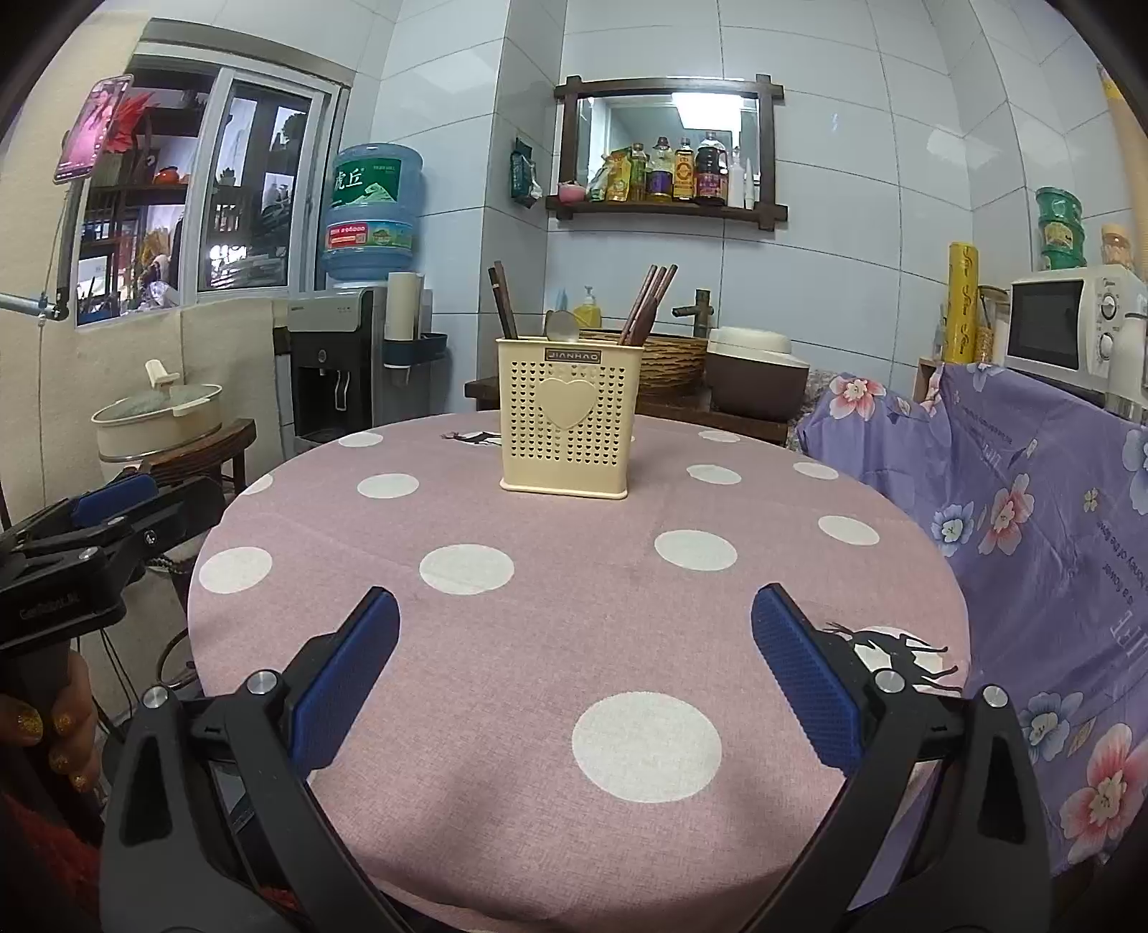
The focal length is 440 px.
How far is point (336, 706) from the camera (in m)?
0.068
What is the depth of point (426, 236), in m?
1.110
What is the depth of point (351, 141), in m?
1.020
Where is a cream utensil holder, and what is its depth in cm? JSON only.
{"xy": [567, 424], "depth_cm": 43.6}
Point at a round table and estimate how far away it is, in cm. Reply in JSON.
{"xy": [560, 611], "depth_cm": 27.9}
